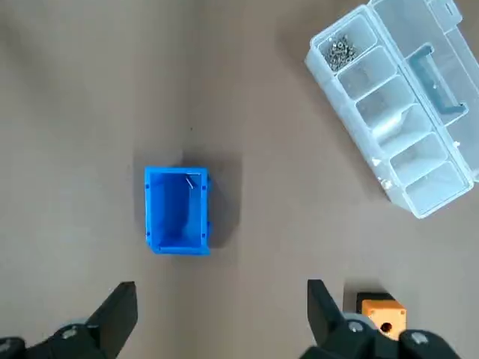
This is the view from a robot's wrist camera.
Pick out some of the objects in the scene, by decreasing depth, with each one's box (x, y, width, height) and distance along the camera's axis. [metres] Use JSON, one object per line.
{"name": "blue plastic bin", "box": [144, 167, 66, 89], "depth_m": 0.605}
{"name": "orange and black block", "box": [356, 293, 51, 47], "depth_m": 0.547}
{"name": "clear plastic organizer box", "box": [305, 0, 174, 218], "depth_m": 0.470}

